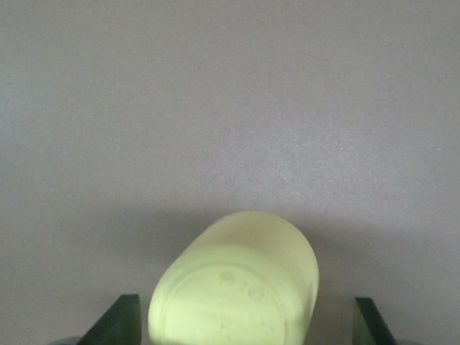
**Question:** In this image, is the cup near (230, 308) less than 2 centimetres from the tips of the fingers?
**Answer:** no

